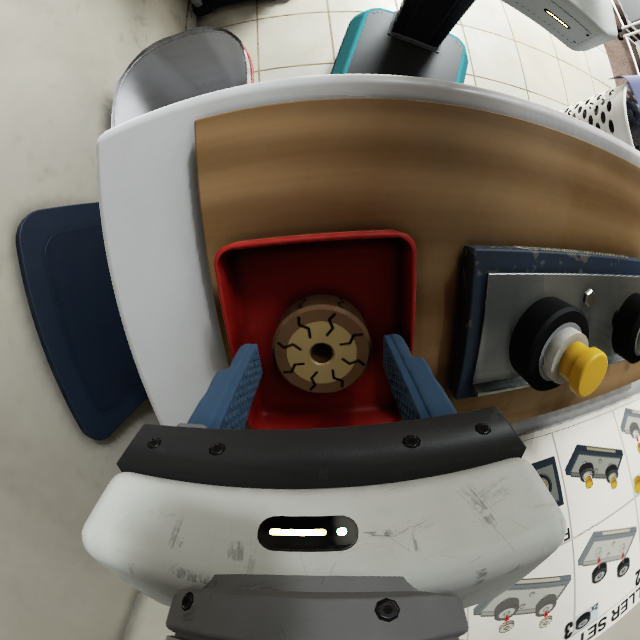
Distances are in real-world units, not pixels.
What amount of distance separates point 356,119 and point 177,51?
741 millimetres

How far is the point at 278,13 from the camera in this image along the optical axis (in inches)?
28.31

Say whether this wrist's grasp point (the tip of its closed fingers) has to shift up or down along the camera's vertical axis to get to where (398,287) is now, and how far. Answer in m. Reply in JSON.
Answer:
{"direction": "up", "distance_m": 0.040}

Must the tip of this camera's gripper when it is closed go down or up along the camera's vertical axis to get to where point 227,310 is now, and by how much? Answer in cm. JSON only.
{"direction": "up", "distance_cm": 2.5}

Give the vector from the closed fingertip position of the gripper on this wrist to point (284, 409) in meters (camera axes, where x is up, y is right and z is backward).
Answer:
(-0.047, -0.027, -0.044)

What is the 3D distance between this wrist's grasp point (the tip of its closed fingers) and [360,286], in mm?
48

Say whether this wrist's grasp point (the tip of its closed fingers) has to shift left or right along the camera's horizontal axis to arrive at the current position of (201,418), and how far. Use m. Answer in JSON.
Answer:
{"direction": "left", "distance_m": 0.045}

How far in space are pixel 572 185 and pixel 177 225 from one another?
29.8 cm

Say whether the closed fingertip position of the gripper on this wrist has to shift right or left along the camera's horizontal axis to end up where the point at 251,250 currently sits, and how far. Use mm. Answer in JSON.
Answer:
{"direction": "left", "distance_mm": 42}

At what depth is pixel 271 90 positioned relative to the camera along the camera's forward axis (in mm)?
143

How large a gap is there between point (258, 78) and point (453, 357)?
125.6 cm

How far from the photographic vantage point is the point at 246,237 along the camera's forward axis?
166 millimetres

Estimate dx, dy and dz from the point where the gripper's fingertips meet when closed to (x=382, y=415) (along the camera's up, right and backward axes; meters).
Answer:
(-0.049, 0.045, -0.033)

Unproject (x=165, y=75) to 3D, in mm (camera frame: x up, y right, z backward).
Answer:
(680, -430, -506)

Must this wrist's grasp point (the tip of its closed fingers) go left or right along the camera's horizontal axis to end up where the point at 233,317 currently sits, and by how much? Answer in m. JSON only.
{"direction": "left", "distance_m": 0.053}

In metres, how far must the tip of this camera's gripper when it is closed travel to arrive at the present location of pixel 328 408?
0.062

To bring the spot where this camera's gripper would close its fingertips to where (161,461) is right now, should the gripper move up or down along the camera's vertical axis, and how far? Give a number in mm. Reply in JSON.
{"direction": "down", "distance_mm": 18}

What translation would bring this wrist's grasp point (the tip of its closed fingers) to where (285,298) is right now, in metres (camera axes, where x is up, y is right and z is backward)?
(0.033, -0.022, -0.013)

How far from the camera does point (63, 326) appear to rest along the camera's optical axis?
1.245 ft

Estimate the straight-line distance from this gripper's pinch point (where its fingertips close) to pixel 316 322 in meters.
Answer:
0.020
